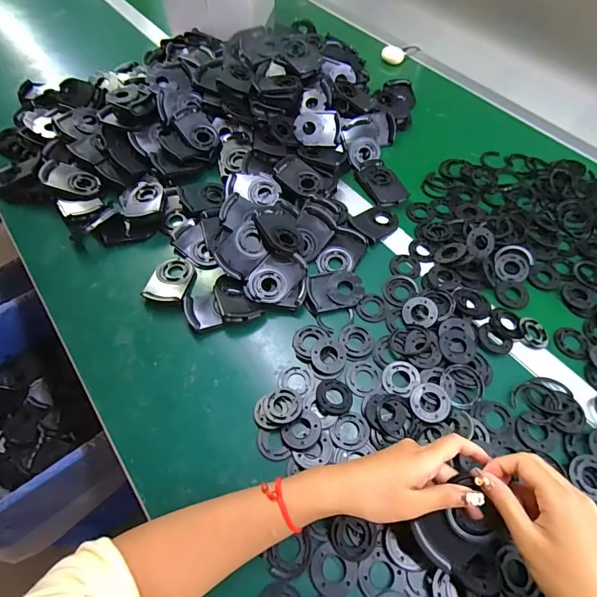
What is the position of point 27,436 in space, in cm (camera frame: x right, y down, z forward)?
(-57.9, 29.5, 80.1)

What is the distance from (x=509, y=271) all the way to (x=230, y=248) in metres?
0.403

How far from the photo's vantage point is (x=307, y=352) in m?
0.471

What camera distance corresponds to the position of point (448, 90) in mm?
786

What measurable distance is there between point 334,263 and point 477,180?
1.014 ft

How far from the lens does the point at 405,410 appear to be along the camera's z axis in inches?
16.93

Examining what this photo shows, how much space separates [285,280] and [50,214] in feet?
1.268

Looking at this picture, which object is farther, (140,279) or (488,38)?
(488,38)

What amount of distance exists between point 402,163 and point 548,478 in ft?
1.856

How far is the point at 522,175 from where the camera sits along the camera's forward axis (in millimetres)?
659

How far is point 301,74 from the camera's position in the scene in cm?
67.1

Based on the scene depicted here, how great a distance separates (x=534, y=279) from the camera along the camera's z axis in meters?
0.536

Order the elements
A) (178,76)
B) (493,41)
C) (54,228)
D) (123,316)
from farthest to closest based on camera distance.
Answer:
1. (493,41)
2. (178,76)
3. (54,228)
4. (123,316)

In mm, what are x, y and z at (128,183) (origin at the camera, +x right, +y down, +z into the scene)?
(-275, -186, 606)

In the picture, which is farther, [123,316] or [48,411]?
[48,411]

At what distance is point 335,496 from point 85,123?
69.5 cm

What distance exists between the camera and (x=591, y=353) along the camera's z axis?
0.480m

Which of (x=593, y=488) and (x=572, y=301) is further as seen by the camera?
(x=572, y=301)

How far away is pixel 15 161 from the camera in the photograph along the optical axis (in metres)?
0.636

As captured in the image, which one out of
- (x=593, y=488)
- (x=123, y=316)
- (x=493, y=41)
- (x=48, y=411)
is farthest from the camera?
(x=493, y=41)

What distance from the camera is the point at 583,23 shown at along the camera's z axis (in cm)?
149.0

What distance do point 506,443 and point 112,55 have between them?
1.494 metres

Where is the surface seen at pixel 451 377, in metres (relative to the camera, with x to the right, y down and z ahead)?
(0.184, 0.095, 0.451)
